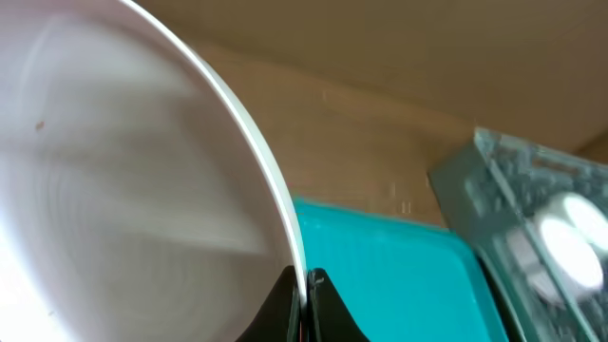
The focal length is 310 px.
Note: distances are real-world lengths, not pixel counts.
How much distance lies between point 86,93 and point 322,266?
295 mm

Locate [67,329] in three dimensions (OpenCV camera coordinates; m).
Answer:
(-0.100, 0.066, 0.128)

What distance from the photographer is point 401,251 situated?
413mm

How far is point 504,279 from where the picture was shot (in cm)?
40.0

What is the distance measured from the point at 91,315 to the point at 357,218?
1.048ft

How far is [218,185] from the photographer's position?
0.101 meters

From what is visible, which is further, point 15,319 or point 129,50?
point 15,319

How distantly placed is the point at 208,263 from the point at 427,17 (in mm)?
569

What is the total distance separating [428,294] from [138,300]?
365mm

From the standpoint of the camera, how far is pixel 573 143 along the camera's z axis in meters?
0.848

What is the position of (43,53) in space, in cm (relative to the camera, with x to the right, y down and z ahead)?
(-8.9, -4.0, 10.4)

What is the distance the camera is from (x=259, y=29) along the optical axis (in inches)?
20.39

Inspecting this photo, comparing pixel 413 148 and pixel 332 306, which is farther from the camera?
pixel 413 148

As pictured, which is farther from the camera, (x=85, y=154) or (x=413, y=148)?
(x=413, y=148)

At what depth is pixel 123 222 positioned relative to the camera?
4.66 inches

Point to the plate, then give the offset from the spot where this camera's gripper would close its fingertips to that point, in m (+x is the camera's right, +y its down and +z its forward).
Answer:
[124, 171], offset (-0.066, -0.034, 0.019)

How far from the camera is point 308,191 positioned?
416mm

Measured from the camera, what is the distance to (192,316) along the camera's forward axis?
11.3 cm
